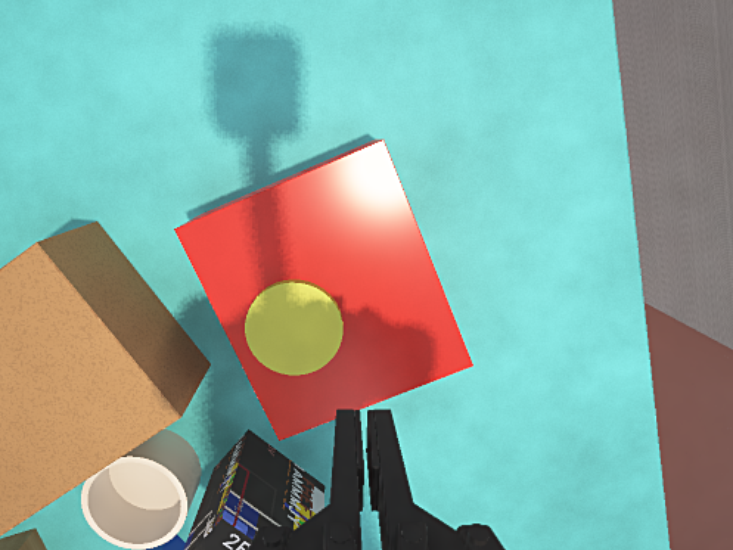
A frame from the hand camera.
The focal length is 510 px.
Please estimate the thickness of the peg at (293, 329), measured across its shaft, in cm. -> About 5.1 cm
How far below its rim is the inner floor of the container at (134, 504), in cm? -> About 3.1 cm
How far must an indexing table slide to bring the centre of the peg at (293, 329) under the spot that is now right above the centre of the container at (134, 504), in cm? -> About 16.3 cm
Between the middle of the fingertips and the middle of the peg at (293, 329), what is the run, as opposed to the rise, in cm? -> About 3.2 cm
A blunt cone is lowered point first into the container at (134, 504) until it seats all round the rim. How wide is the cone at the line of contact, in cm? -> About 5.8 cm
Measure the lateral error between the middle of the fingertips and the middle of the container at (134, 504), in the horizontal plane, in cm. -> About 19.0 cm
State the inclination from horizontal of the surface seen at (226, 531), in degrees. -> About 1 deg
